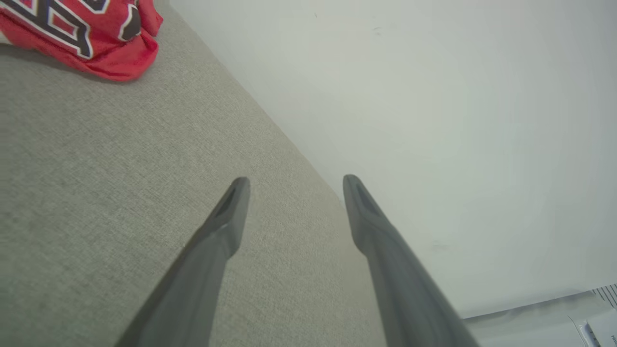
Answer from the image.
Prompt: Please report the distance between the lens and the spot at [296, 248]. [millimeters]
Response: Close to 304 mm.

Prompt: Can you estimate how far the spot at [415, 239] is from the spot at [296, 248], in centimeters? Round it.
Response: They're about 68 cm apart.

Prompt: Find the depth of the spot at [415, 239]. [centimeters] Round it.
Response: Depth: 83 cm.

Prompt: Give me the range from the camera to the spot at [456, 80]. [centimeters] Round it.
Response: Looks like 56 cm.

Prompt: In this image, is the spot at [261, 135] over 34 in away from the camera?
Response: No.

